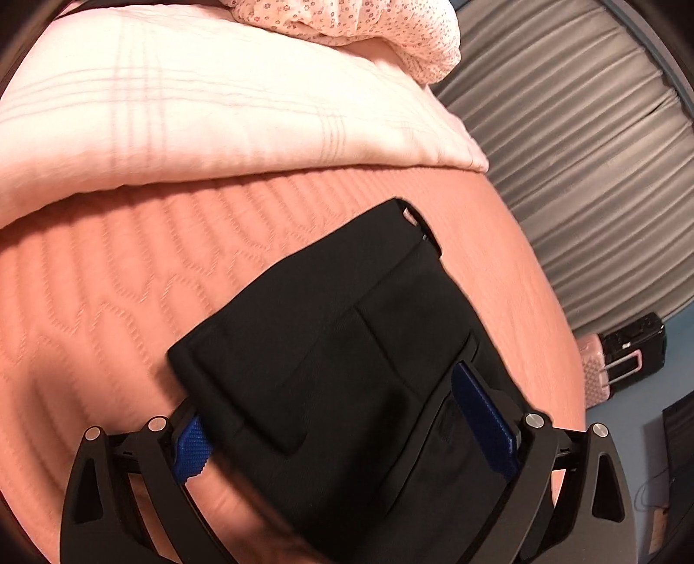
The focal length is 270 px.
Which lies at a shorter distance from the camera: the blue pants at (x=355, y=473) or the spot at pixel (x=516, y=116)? Can't see any blue pants.
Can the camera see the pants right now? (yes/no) Yes.
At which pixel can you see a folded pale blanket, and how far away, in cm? (x=173, y=108), 9.3 cm
